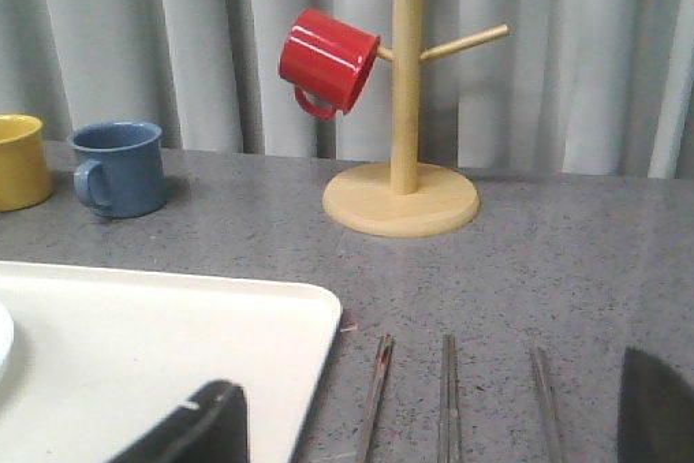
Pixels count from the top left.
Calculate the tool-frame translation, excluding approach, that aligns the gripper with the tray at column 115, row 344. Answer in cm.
Left by 20.4 centimeters; down by 14.5 centimeters
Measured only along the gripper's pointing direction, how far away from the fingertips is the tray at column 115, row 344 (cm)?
28.5 centimeters
